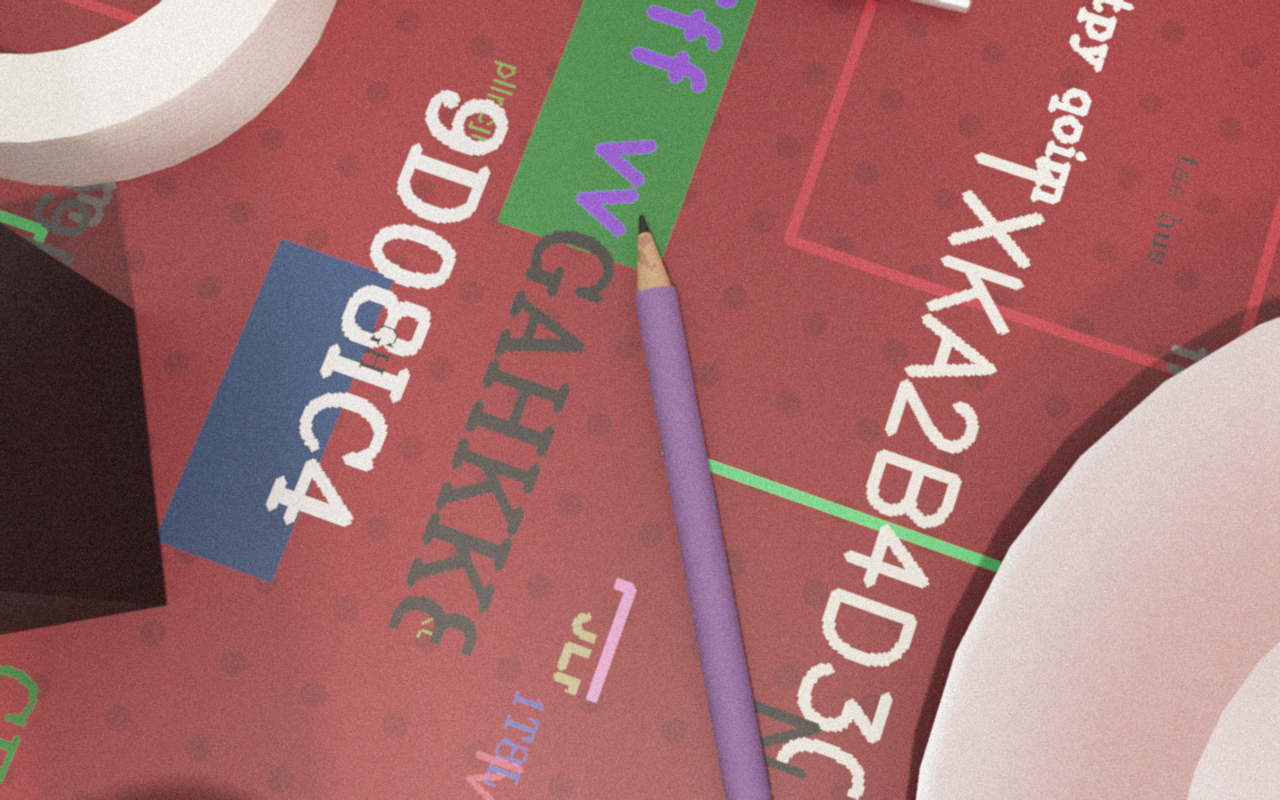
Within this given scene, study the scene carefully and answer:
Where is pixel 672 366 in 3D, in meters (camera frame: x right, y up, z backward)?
(0.006, 0.006, -0.256)

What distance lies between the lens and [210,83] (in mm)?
255

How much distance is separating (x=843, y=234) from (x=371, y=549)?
11.2cm

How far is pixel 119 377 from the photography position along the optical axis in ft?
0.829

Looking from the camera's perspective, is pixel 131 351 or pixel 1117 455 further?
pixel 131 351

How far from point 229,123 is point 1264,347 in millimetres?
204

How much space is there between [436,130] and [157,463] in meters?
0.087

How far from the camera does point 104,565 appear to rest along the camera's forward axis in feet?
0.755

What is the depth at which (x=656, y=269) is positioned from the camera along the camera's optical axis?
261mm

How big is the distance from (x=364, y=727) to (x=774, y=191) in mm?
132

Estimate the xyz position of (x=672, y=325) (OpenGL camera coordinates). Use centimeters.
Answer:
(0.6, 1.4, -25.8)

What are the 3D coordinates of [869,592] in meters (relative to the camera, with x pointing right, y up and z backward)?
(0.044, -0.037, -0.256)

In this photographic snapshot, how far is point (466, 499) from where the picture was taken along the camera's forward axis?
10.24 inches

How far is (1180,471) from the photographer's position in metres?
0.242

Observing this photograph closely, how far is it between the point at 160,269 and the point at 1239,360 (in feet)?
0.682

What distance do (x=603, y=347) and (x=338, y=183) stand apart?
0.064 meters

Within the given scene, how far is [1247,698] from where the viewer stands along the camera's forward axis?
0.811 feet

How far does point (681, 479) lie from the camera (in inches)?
9.92

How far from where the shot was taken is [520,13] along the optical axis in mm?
279

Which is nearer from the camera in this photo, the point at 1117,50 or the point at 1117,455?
the point at 1117,455

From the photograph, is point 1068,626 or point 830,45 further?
point 830,45
